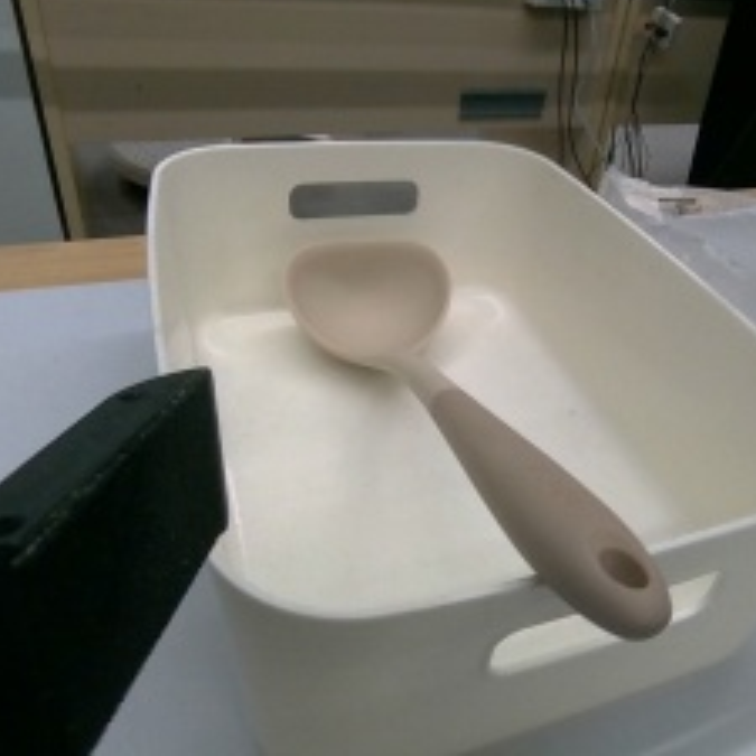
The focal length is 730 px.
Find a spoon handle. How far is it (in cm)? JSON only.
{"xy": [586, 556], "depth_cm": 14.4}
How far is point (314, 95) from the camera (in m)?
1.448
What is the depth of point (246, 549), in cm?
27.3
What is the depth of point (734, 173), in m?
1.625
